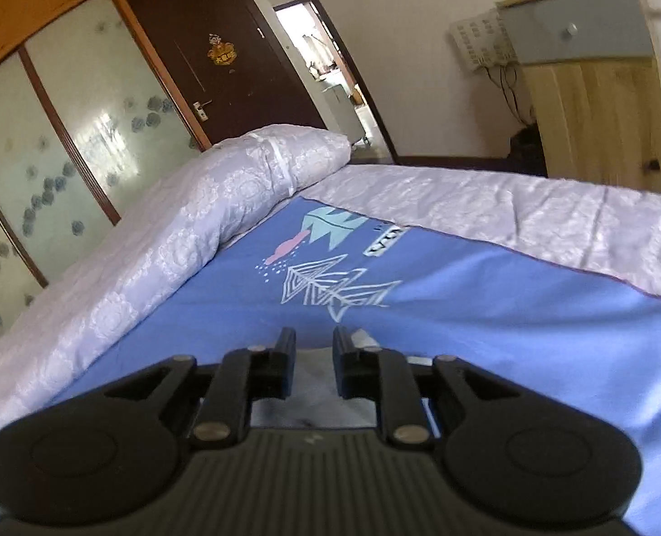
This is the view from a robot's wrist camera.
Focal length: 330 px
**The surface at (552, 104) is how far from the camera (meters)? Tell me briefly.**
It's 0.610 meters away.

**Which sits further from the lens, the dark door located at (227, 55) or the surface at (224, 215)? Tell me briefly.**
The dark door located at (227, 55) is the more distant one.

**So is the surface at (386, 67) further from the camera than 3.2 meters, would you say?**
Nope.

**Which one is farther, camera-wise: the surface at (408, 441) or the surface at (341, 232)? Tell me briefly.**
The surface at (341, 232).

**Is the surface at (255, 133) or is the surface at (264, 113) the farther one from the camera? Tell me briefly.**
The surface at (264, 113), it's more distant.

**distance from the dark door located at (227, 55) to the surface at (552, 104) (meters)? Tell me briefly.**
Roughly 2.025 meters.

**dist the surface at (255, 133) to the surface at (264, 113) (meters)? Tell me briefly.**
1.678 meters

